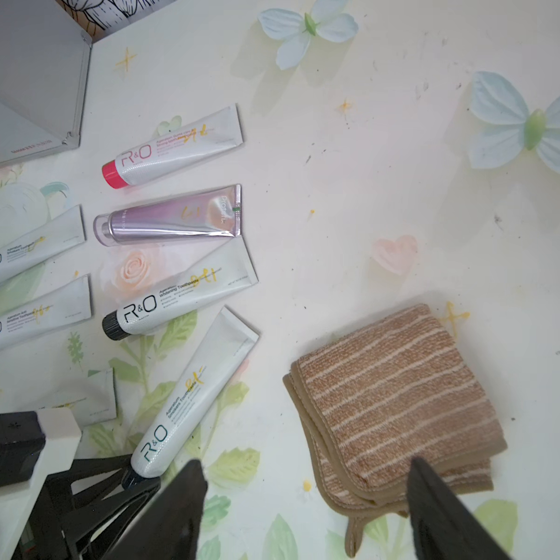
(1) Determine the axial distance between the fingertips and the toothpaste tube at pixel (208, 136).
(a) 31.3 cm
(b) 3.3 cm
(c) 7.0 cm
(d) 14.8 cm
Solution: (a) 31.3 cm
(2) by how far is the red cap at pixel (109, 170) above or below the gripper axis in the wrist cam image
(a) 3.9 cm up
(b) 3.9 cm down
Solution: (a) 3.9 cm up
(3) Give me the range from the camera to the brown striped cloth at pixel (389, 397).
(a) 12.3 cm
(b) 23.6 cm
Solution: (b) 23.6 cm
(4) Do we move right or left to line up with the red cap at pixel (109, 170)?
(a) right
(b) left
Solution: (b) left
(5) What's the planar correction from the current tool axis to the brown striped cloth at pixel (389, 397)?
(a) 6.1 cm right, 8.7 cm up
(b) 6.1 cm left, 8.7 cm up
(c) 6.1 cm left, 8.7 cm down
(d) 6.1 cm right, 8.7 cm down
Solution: (d) 6.1 cm right, 8.7 cm down
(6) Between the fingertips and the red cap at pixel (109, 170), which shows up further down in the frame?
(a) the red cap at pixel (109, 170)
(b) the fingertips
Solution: (b) the fingertips
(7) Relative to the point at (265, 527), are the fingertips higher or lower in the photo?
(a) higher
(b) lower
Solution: (a) higher
